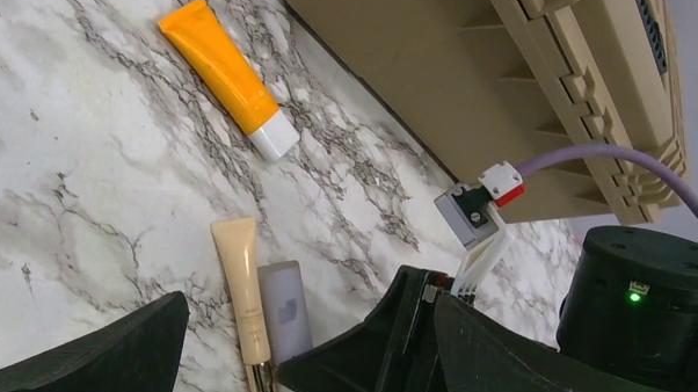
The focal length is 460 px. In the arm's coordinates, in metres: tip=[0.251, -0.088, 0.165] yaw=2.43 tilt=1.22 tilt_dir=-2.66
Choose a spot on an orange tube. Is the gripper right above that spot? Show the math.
Orange tube: pixel (194, 30)
Where the gripper would land: (121, 318)
Gap right in the picture ≈ 0.024 m
Gap up in the picture ≈ 0.188 m
Picture right, in the arm's axes = (cos(yaw), sin(yaw)) = (cos(2.43), sin(2.43)) = (-0.757, 0.653)
Picture up, in the arm's axes = (-sin(yaw), cos(yaw)) = (-0.653, -0.757)
Move = gap right × picture right + gap up × picture up = 0.024 × (-0.757, 0.653) + 0.188 × (-0.653, -0.757) = (-0.141, -0.127) m
Goal = tip + move = (0.251, -0.088) + (-0.141, -0.127) = (0.110, -0.215) m
Distance to move = √((-0.141)² + (-0.127)²) = 0.190 m
Lined up (within 0.02 m)? 0.190 ≥ 0.02, so no
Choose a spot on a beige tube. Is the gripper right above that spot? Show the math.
Beige tube: pixel (235, 239)
Where the gripper would land: (121, 318)
Gap right in the picture ≈ 0.071 m
Gap up in the picture ≈ 0.056 m
Picture right, in the arm's axes = (cos(yaw), sin(yaw)) = (cos(2.43), sin(2.43)) = (-0.757, 0.653)
Picture up, in the arm's axes = (-sin(yaw), cos(yaw)) = (-0.653, -0.757)
Move = gap right × picture right + gap up × picture up = 0.071 × (-0.757, 0.653) + 0.056 × (-0.653, -0.757) = (-0.090, 0.004) m
Goal = tip + move = (0.251, -0.088) + (-0.090, 0.004) = (0.161, -0.084) m
Distance to move = √((-0.090)² + 0.004²) = 0.090 m
Lined up (within 0.02 m)? 0.090 ≥ 0.02, so no
